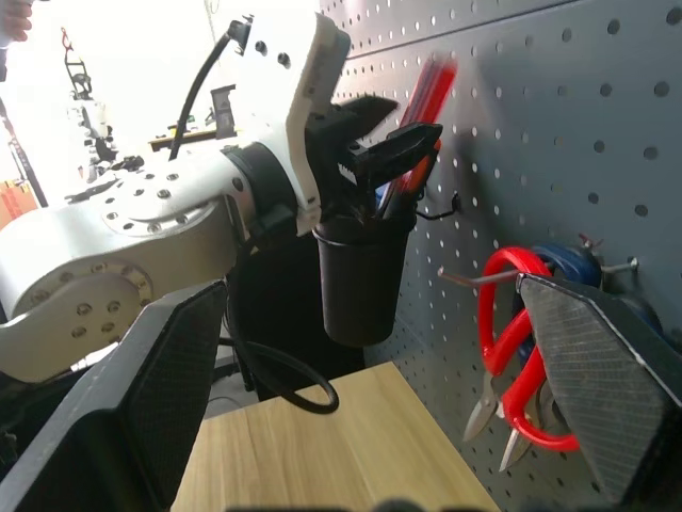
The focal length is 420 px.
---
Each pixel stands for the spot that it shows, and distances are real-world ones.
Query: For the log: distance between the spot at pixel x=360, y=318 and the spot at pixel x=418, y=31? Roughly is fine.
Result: About 9 inches
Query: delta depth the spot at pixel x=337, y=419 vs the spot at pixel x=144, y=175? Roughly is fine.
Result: About 11 inches
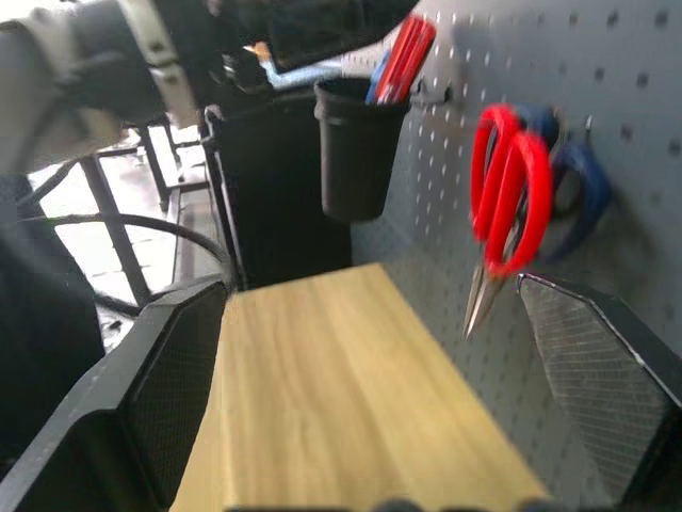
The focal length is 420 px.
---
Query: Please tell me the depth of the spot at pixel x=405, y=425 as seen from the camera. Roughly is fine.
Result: About 15 inches
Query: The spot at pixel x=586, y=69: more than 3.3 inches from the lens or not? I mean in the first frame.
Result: Yes
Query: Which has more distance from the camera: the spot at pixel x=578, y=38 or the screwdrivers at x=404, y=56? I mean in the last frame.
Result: The screwdrivers at x=404, y=56
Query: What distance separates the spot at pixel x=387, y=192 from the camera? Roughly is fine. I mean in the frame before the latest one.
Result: About 12 inches
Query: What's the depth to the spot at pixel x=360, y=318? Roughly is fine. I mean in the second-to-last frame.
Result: About 13 inches
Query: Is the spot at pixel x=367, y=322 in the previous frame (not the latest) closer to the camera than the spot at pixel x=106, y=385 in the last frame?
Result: No
